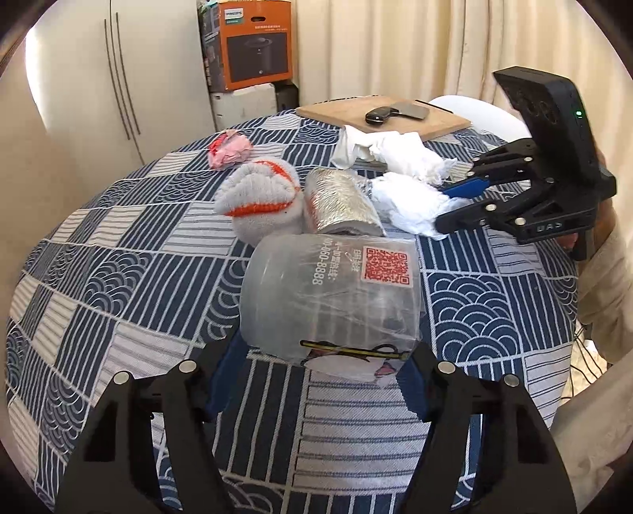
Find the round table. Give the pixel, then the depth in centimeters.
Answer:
(119, 277), 17.0 centimeters

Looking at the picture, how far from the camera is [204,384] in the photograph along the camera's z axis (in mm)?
69

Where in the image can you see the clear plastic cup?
(332, 301)

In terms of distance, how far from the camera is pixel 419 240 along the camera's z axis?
19.1 cm

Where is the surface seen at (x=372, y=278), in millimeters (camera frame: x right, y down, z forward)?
(21, 8, 90)

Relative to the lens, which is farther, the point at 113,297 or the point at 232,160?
the point at 232,160

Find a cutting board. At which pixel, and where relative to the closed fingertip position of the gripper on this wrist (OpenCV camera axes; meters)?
[435, 119], offset (0.255, -0.331, 0.283)

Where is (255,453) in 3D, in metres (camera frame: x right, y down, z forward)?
(-0.031, 0.100, 0.093)

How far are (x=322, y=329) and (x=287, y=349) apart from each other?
0.064ft

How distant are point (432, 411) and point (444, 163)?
22.1 centimetres

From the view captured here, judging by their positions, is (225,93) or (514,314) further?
(225,93)

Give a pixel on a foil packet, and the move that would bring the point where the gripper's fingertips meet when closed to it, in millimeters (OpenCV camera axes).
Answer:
(340, 206), offset (14, -65, 8)

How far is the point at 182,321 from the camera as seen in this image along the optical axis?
14.5 cm

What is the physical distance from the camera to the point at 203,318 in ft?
0.484

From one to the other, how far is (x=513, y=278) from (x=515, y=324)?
0.048 m

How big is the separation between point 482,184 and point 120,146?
149.0 centimetres

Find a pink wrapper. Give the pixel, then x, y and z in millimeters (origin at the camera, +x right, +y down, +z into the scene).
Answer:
[230, 148], at (-105, -133, 262)

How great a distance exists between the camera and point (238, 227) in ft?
0.495

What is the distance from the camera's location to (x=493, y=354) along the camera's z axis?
0.121 meters

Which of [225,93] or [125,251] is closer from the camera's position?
[125,251]

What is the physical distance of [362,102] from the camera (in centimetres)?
47.0

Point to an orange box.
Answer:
(253, 44)

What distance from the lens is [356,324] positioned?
3.26 inches
